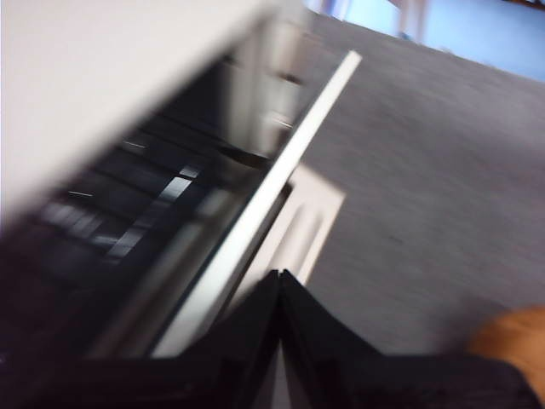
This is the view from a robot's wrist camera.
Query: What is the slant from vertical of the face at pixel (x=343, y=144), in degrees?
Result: 90°.
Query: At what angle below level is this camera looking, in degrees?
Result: 52°.
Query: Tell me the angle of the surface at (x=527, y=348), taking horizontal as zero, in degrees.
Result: 19°.
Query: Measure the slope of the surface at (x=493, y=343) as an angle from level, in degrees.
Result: 55°.
